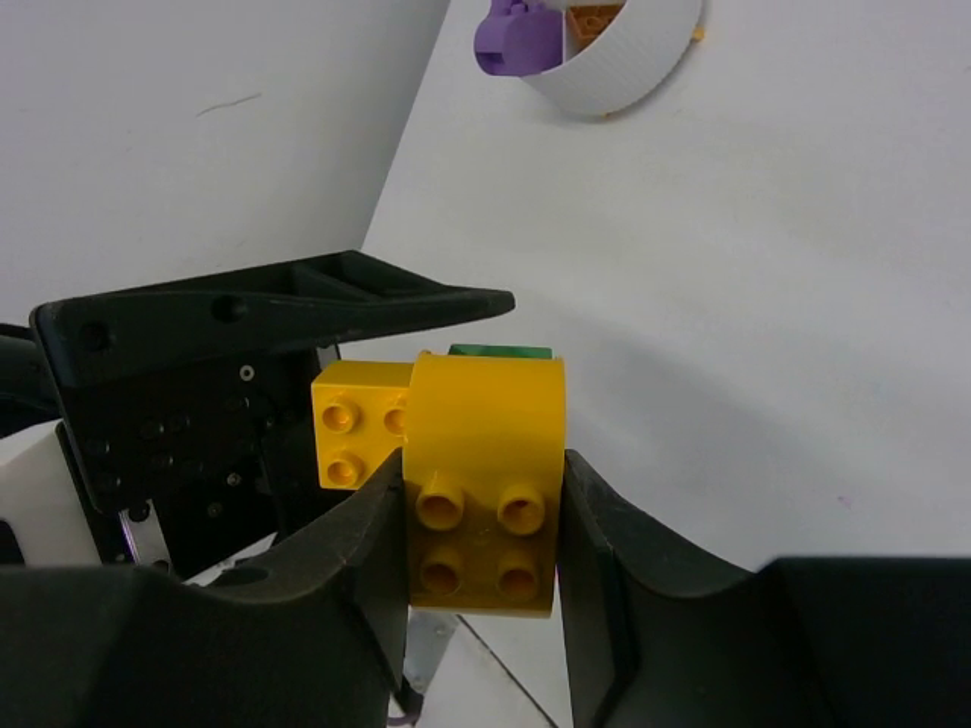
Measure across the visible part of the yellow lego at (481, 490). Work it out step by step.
Actual span ≈ 5.5 cm
Opposite edges: (475, 610), (489, 356)
Span in the image = √((489 - 475)² + (610 - 356)²) = 254 px
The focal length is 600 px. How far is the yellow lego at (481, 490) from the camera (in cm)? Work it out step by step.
Depth = focal length · actual span / span in the image = 600 · 5.5 / 254 = 13.0 cm
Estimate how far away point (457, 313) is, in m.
0.175
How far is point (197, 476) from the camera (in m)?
0.187
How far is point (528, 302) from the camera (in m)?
0.527
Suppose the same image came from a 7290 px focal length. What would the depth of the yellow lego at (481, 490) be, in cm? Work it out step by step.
Depth = focal length · actual span / span in the image = 7290 · 5.5 / 254 = 157.9 cm
